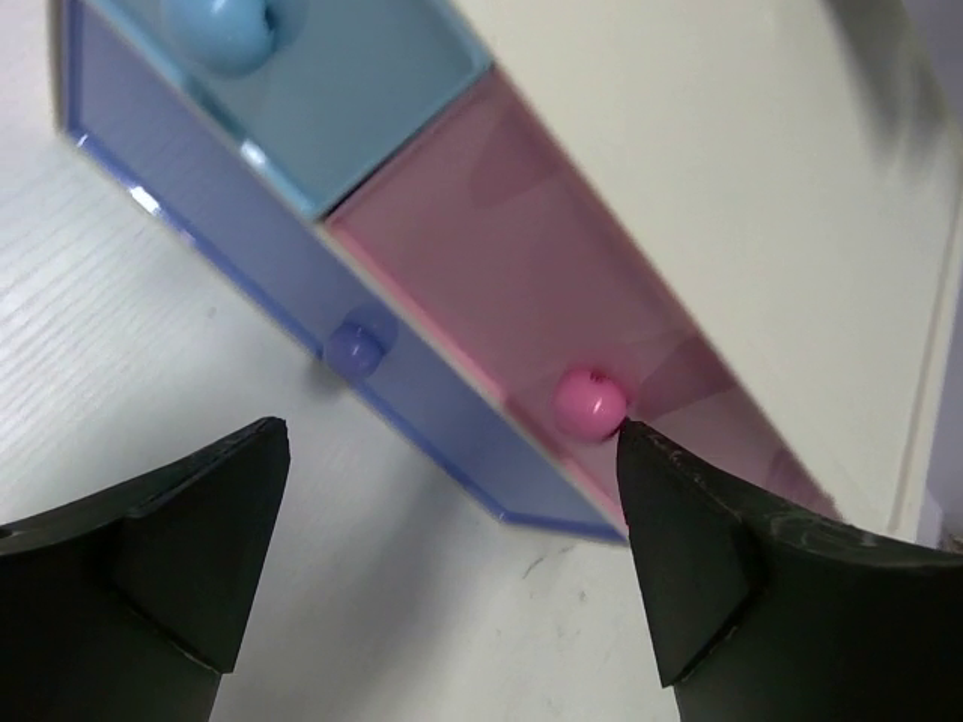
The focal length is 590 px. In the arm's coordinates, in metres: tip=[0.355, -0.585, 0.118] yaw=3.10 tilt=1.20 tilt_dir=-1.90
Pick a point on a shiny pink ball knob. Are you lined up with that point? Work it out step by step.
Shiny pink ball knob: at (590, 405)
Spot straight below the gripper: (312, 453)
Error right in the image ≈ 0.022 m
Error up in the image ≈ 0.005 m
Image right, in the arm's axes = (cos(yaw), sin(yaw)) = (cos(3.10), sin(3.10)) = (-0.999, 0.042)
Image up, in the arm's axes = (-sin(yaw), cos(yaw)) = (-0.042, -0.999)
Move = error right × image right + error up × image up = 0.022 × (-0.999, 0.042) + 0.005 × (-0.042, -0.999) = (-0.022, -0.004) m
New position = tip + move = (0.355, -0.585) + (-0.022, -0.004) = (0.333, -0.589) m
Distance to move = √((-0.022)² + (-0.004)²) = 0.022 m
Lined up (within 0.02 m)? 0.022 ≥ 0.02, so no
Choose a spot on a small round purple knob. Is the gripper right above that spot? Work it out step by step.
Small round purple knob: at (352, 349)
Spot straight below the gripper: (312, 453)
Error right in the image ≈ -0.006 m (measured parallel to the ground, though from here the point appears right of the landing spot)
Error up in the image ≈ 0.030 m
Image right, in the arm's axes = (cos(yaw), sin(yaw)) = (cos(3.10), sin(3.10)) = (-0.999, 0.042)
Image up, in the arm's axes = (-sin(yaw), cos(yaw)) = (-0.042, -0.999)
Move = error right × image right + error up × image up = -0.006 × (-0.999, 0.042) + 0.030 × (-0.042, -0.999) = (0.005, -0.030) m
New position = tip + move = (0.355, -0.585) + (0.005, -0.030) = (0.360, -0.615) m
Distance to move = √(0.005² + (-0.030)²) = 0.030 m
Lined up (within 0.02 m)? 0.030 ≥ 0.02, so no
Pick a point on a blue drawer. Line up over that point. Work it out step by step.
Blue drawer: at (355, 74)
Spot straight below the gripper: (312, 453)
Error right in the image ≈ -0.048 m (measured parallel to the ground, though from here the point appears right of the landing spot)
Error up in the image ≈ 0.054 m
Image right, in the arm's axes = (cos(yaw), sin(yaw)) = (cos(3.10), sin(3.10)) = (-0.999, 0.042)
Image up, in the arm's axes = (-sin(yaw), cos(yaw)) = (-0.042, -0.999)
Move = error right × image right + error up × image up = -0.048 × (-0.999, 0.042) + 0.054 × (-0.042, -0.999) = (0.046, -0.056) m
New position = tip + move = (0.355, -0.585) + (0.046, -0.056) = (0.401, -0.641) m
Distance to move = √(0.046² + (-0.056)²) = 0.072 m
Lined up to begin with (within 0.02 m)? 0.072 ≥ 0.02, so no
